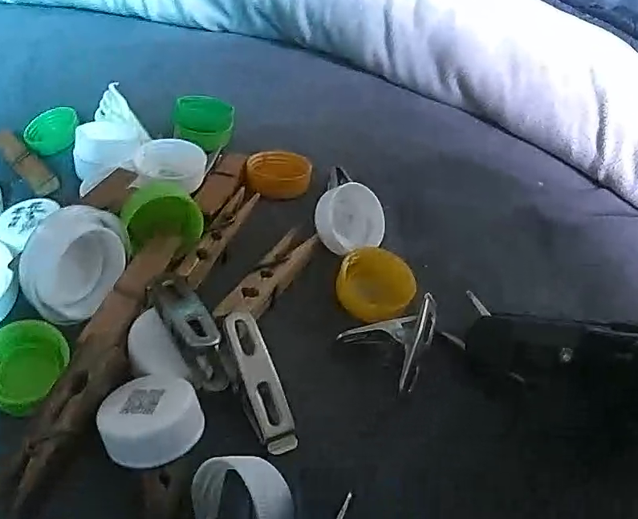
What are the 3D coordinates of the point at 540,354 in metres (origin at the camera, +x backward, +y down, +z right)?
(-0.153, 0.029, 0.076)

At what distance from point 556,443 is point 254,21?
36.9 centimetres

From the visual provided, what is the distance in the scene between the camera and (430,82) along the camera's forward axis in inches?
14.02

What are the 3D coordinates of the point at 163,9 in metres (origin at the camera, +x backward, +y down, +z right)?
(-0.384, -0.229, -0.129)

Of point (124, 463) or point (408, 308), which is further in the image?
point (408, 308)

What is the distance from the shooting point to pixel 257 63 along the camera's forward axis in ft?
1.14

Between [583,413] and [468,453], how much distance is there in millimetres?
65

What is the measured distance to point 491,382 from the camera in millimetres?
181

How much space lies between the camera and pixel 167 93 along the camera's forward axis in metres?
0.29

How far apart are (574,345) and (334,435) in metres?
0.09

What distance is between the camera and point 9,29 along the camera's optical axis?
35.0cm

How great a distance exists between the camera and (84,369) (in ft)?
0.44

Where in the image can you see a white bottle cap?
(259,512)

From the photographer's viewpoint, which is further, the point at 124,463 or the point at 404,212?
the point at 404,212

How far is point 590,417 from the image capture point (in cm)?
17.9

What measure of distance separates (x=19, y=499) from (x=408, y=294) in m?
0.16

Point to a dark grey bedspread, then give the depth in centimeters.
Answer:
(508, 207), 27.7 centimeters

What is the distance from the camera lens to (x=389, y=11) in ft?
1.10

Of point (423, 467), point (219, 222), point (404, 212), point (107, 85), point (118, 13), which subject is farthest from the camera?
point (118, 13)
